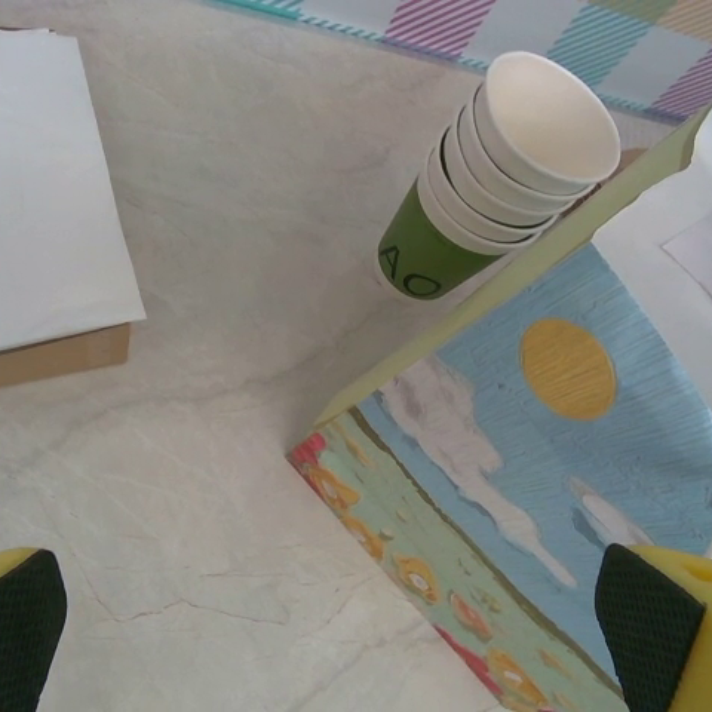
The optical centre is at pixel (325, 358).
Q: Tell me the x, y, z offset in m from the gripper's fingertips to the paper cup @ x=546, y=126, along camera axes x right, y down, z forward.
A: (0.127, -0.169, 0.241)
